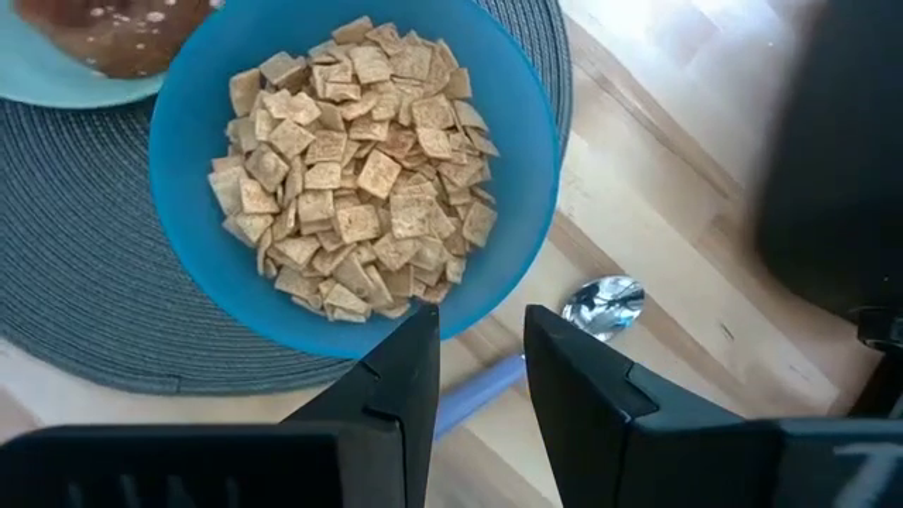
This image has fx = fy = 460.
Query: Should the camera pan right to bring the small spoon at x=604, y=305 to the centre of the shot?
Result: Yes.
Query: If horizontal pixel positions are counted from the image's left edge, is the small spoon at x=604, y=305's value larger or smaller than the gripper's?
Result: Larger.
